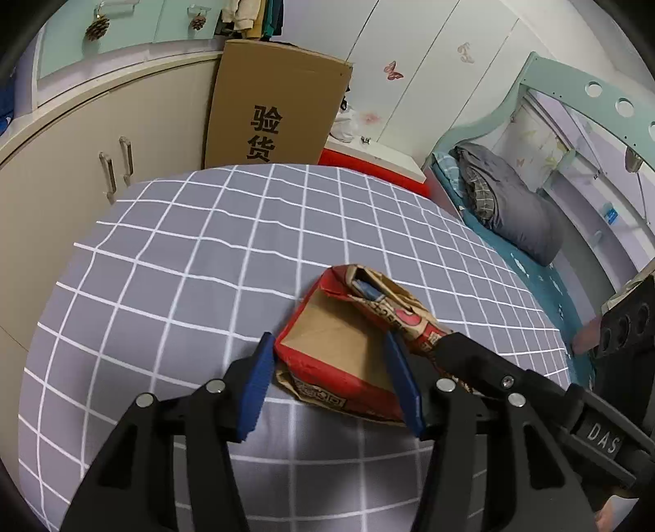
- Report the point-to-point distance between the red-and-brown paper bag located at column 348, row 351 and the checked tablecloth located at column 171, row 262. In millimeters, please. Answer in JSON.
- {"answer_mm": 127}
- Which is closest to the camera between the point at column 441, row 408 and the red-and-brown paper bag located at column 348, row 351? Answer in JSON.
- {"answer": "point at column 441, row 408"}
- As seen in the photo, which lies farther from the camera: the checked tablecloth located at column 171, row 262 or the point at column 431, row 152? Answer in JSON.
- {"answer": "point at column 431, row 152"}
- Is the point at column 452, row 75 in front of the point at column 506, row 377, as seen from the camera? Answer in JSON.
- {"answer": false}
- The point at column 391, row 82 vs the point at column 395, row 278, which is nearer the lens? Answer in JSON.
- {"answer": "point at column 395, row 278"}
- From the camera, how far is the point at column 375, row 455 in millimeters? Answer in JSON.
- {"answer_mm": 114}
